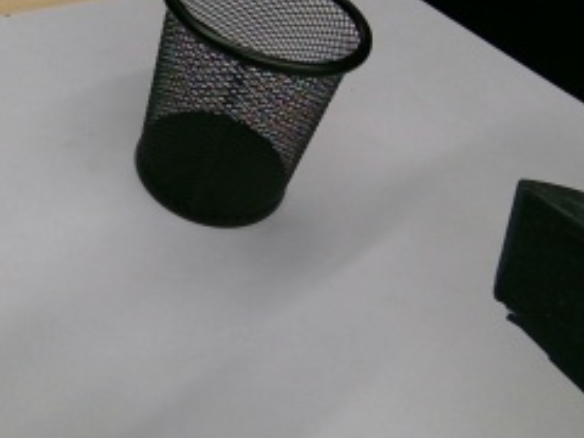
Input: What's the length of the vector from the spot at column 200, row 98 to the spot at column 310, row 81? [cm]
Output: ~4.4 cm
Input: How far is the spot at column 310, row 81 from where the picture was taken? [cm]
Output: ~20.5 cm
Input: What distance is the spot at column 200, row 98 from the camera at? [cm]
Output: ~21.0 cm
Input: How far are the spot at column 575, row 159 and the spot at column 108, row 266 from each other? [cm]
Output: ~36.3 cm
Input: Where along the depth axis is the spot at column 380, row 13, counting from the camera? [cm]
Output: ~50.1 cm
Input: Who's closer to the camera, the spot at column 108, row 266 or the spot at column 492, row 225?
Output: The spot at column 108, row 266
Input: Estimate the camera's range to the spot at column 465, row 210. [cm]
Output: ~34.3 cm
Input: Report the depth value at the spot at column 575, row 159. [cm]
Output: ~43.1 cm
